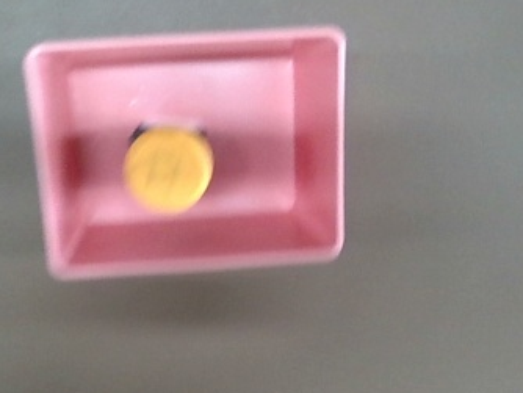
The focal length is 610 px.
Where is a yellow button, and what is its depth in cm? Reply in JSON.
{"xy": [166, 168], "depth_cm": 27.5}
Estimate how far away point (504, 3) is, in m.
0.345
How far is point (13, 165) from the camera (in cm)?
35.1
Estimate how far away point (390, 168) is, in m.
0.366
